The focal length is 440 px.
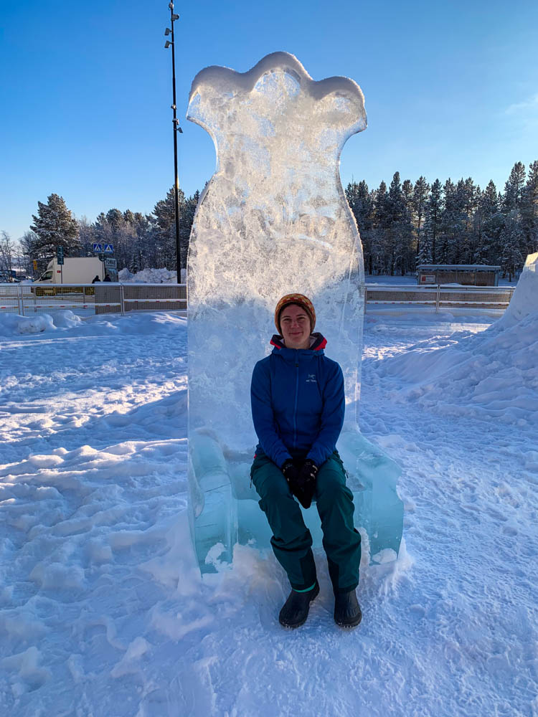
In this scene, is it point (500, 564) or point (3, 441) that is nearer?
point (500, 564)

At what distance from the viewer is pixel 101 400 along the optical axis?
6.34 metres

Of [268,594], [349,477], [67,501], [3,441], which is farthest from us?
[3,441]

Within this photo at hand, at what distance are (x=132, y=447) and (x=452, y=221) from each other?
204ft

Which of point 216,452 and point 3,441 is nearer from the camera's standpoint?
point 216,452

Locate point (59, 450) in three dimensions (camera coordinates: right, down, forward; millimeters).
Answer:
(-2074, 914, 4398)

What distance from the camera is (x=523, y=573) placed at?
2.42 m

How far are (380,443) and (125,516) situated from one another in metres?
2.63

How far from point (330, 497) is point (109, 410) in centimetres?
446

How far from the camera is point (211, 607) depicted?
212 cm

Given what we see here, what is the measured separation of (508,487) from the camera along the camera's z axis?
345cm

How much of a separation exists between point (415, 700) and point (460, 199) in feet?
223

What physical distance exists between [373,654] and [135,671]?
0.99 metres

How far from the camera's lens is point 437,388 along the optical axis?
6258 millimetres

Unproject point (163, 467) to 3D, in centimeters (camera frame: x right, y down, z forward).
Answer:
(-94, 97, 395)

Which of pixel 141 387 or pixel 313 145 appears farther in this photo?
pixel 141 387

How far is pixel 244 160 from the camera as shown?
3.04 metres

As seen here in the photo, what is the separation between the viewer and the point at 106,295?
15906mm

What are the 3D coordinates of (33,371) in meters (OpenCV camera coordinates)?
(-4.19, 0.22, 7.89)

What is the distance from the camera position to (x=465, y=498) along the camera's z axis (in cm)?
334

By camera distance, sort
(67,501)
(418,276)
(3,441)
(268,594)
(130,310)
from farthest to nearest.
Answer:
(418,276)
(130,310)
(3,441)
(67,501)
(268,594)

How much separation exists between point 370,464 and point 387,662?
3.11 ft

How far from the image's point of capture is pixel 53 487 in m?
3.58
